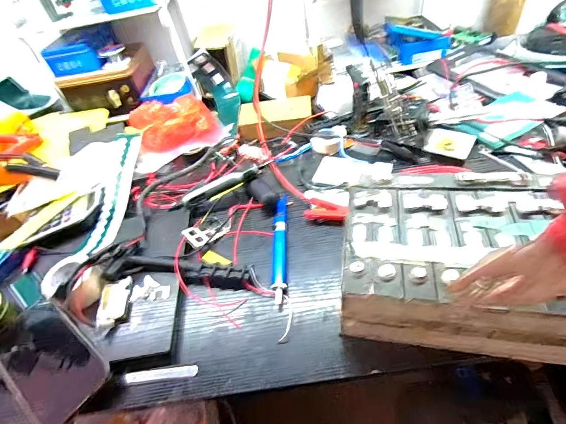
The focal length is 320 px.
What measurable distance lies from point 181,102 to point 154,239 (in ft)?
0.975

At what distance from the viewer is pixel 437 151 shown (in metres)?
0.549

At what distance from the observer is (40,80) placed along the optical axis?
866 millimetres

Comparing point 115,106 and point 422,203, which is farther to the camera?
point 115,106

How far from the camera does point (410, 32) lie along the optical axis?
27.20 inches

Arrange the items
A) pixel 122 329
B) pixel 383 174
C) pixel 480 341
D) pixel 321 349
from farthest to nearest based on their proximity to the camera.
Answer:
pixel 383 174 → pixel 122 329 → pixel 321 349 → pixel 480 341

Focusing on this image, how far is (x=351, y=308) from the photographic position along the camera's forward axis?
320mm

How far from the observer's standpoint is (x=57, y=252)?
47.7cm

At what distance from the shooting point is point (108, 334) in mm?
404

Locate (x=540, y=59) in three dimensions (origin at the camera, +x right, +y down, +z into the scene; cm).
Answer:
(53.3, -31.6, 65.5)

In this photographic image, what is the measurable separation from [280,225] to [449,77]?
485 mm

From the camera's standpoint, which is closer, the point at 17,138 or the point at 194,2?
the point at 17,138

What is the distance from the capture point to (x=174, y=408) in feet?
2.236

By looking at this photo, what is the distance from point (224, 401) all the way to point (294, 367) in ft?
1.942

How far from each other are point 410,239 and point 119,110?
0.723m

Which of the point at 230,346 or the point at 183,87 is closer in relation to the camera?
the point at 230,346

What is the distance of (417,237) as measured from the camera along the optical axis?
0.332 metres

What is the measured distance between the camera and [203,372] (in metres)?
0.365

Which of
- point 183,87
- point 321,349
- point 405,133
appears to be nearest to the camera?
point 321,349

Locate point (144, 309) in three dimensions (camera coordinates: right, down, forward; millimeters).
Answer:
(-180, 126, 410)

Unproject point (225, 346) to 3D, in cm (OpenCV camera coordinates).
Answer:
(-6.8, 15.9, 37.6)

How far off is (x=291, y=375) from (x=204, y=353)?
0.106 meters

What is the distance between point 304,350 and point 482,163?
0.459m
